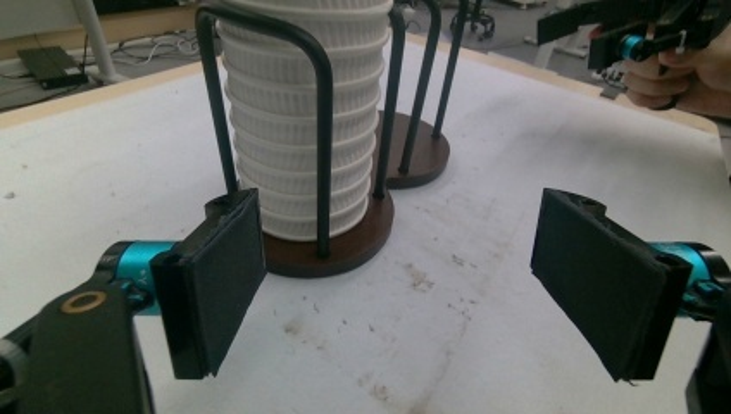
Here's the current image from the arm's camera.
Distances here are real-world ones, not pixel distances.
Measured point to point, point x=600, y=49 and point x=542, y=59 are 2.505 m apart.
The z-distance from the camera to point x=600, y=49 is 0.335 m.
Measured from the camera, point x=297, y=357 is 0.173 m away.
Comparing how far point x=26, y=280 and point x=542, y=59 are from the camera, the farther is point x=542, y=59.
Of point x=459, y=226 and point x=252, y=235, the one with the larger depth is point x=459, y=226.
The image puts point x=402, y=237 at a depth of 0.242 m.
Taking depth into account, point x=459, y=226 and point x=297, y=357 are 0.138 m apart.
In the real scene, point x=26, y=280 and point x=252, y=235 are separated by 0.172 m, point to point.
